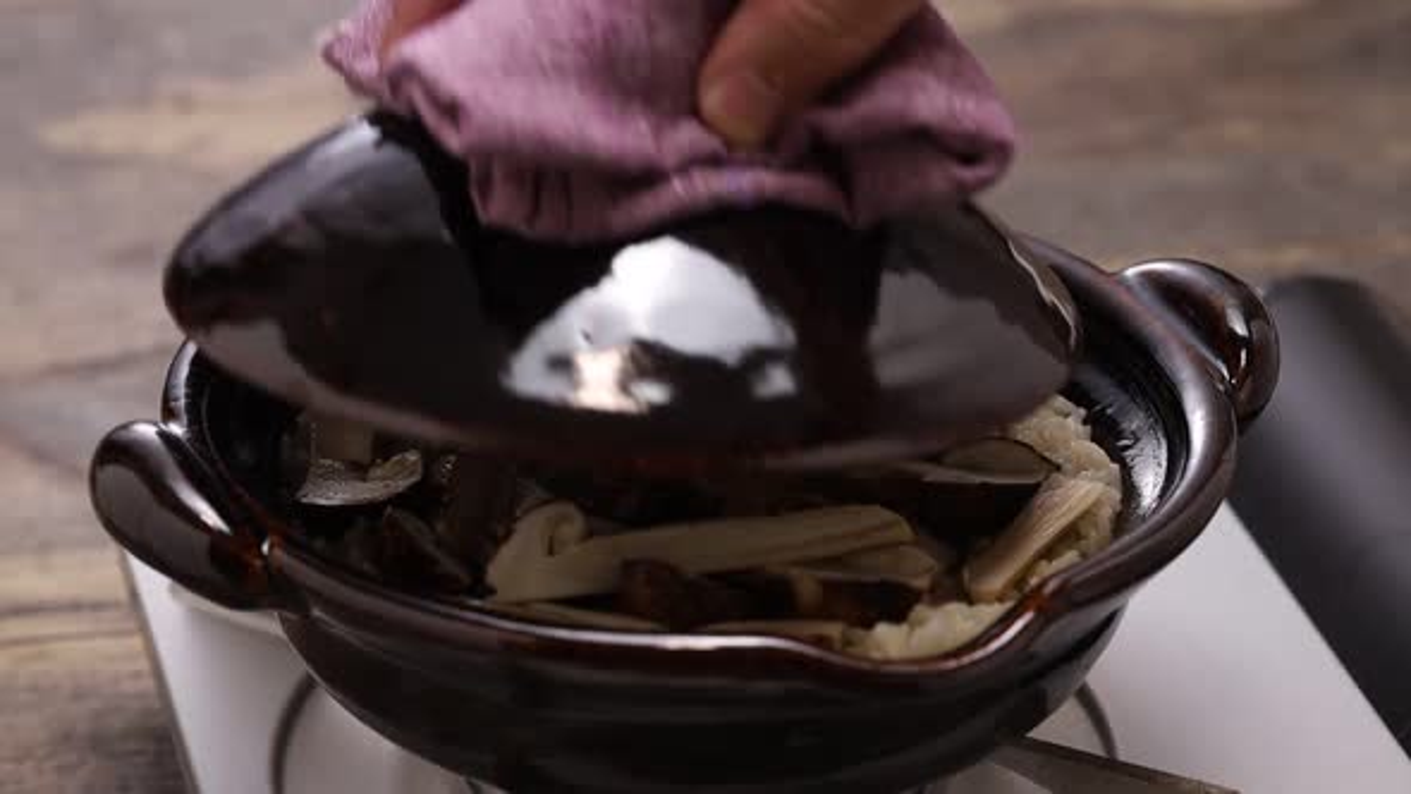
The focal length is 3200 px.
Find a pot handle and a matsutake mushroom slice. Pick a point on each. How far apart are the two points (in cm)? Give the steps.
Pot handle: at (178, 517), depth ≈ 69.2 cm
Matsutake mushroom slice: at (677, 546), depth ≈ 70.2 cm
Gap in the image plane ≈ 10.8 cm
Depth gap = 70.2 − 69.2 = 1.0 cm
Total distance = √(gap in the image plane² + depth gap²) = √(10.8² + 1.0²) = 10.8 cm
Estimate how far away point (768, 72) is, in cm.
67.2
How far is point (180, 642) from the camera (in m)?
0.84
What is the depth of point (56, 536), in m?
0.95
